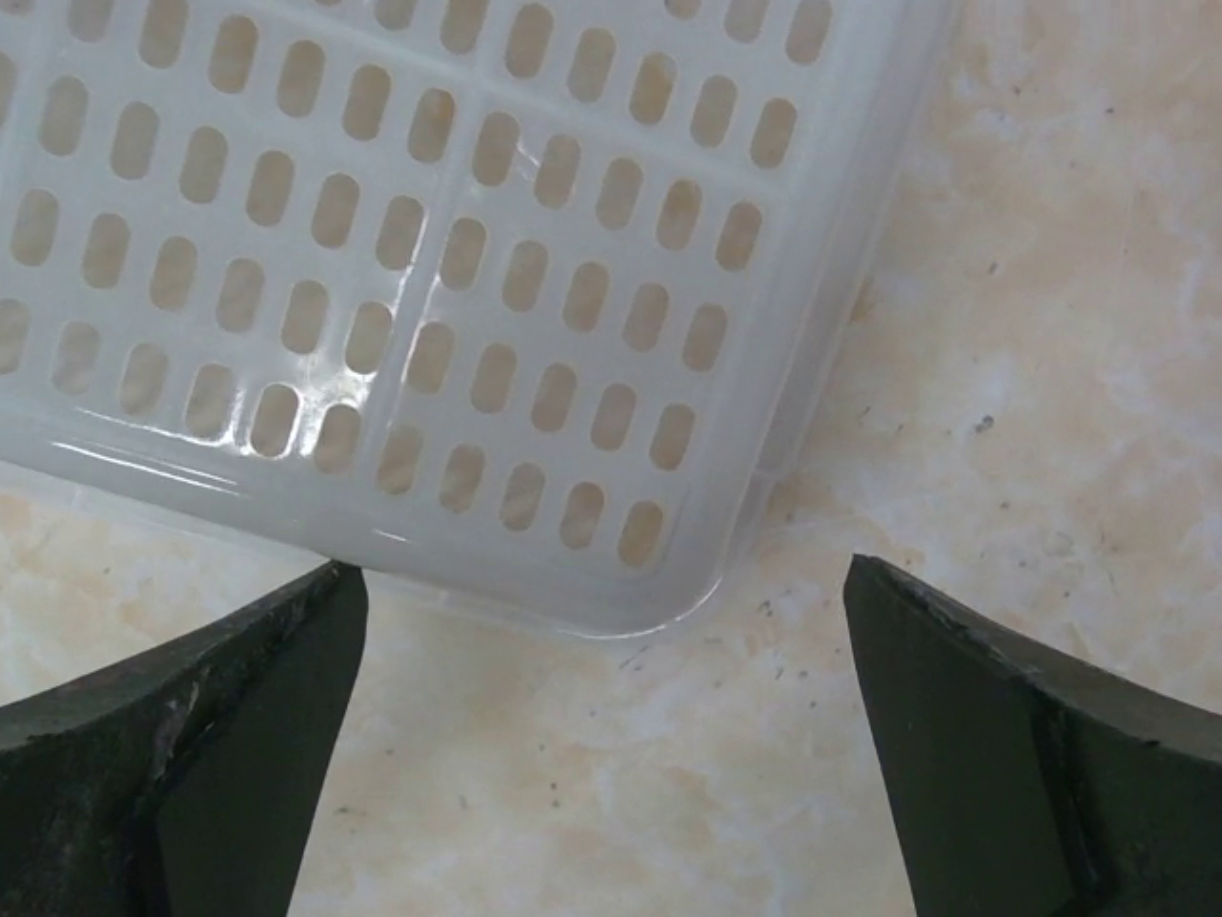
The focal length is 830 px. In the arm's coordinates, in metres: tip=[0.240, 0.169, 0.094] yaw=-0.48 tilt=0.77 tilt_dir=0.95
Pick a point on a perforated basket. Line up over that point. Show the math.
Perforated basket: pixel (371, 276)
Where the gripper would land: (572, 507)
Offset right in the image ≈ -0.052 m
Offset up in the image ≈ 0.061 m
Image right, in the arm's axes = (cos(yaw), sin(yaw)) = (cos(-0.48), sin(-0.48)) = (0.887, -0.462)
Image up, in the arm's axes = (-sin(yaw), cos(yaw)) = (0.462, 0.887)
Move = offset right × image right + offset up × image up = -0.052 × (0.887, -0.462) + 0.061 × (0.462, 0.887) = (-0.018, 0.078) m
Goal = tip + move = (0.240, 0.169) + (-0.018, 0.078) = (0.222, 0.247) m
Distance to move = √((-0.018)² + 0.078²) = 0.080 m
Lined up to begin with (within 0.02 m)? 0.080 ≥ 0.02, so no
